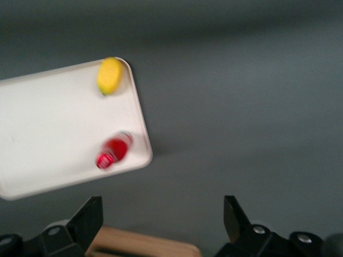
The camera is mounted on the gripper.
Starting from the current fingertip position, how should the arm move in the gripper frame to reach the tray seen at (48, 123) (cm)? Left 28.8 centimetres, then up 2.4 centimetres, then forward 33.3 centimetres
